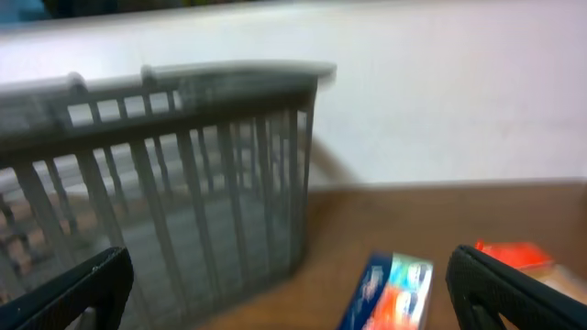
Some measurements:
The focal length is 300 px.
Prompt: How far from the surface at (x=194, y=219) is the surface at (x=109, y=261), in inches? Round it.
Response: 8 in

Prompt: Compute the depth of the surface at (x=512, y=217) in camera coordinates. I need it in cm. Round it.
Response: 51 cm

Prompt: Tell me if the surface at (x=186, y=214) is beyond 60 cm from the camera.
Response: no

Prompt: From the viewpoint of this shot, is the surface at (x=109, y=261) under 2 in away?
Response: no

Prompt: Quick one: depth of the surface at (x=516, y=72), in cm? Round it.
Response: 55 cm

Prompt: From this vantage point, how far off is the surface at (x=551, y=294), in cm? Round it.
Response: 6 cm

